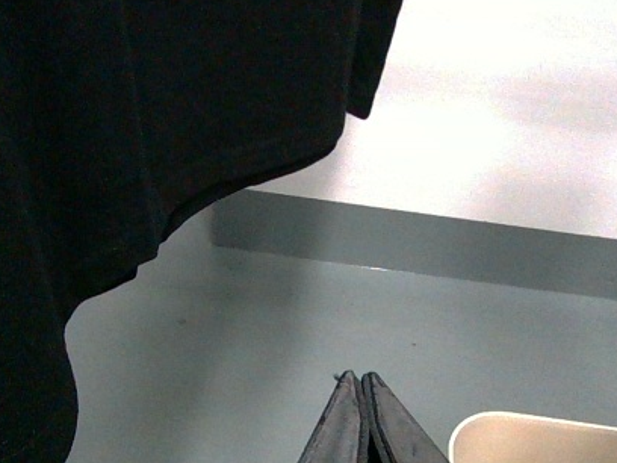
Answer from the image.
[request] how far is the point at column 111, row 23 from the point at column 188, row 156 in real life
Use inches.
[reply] 4.2 inches
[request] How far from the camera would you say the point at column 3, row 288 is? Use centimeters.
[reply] 15.9 centimeters
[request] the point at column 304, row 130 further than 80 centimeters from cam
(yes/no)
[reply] No
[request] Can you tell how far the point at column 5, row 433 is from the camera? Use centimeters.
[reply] 16.0 centimeters
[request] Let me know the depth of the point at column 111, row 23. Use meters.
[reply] 0.215 meters
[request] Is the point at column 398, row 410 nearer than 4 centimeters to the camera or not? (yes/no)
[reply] No
